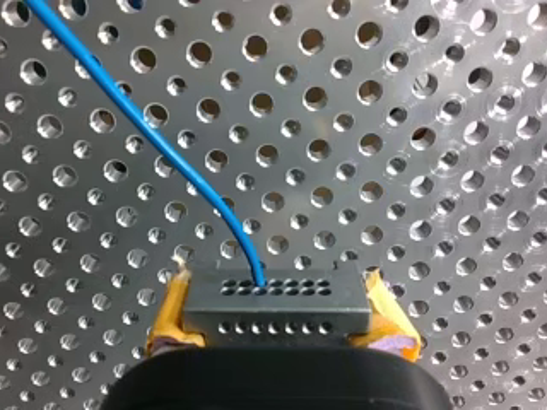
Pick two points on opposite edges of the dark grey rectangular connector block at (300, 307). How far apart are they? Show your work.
Physical span ≈ 4.0 cm
Edges: (185, 307), (370, 307)
Span in pixels = 370 - 185 = 185 px
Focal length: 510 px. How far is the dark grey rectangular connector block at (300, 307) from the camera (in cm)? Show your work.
Depth = focal length * physical span / span in pixels = 510 * 4.0 / 185 = 11.0 cm
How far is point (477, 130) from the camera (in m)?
0.20
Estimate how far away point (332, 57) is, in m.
0.18
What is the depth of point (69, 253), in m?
0.22
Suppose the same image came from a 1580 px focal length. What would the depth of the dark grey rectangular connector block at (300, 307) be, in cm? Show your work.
Depth = focal length * physical span / span in pixels = 1580 * 4.0 / 185 = 34.2 cm
